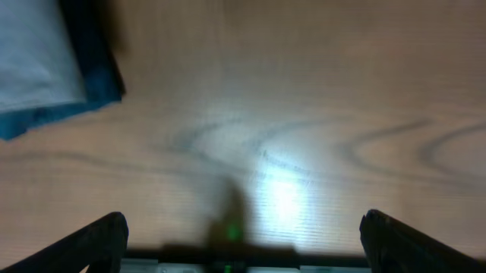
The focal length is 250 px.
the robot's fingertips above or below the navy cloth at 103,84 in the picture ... Below.
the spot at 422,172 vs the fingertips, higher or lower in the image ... Higher.
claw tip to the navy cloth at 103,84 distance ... 9.6 inches.
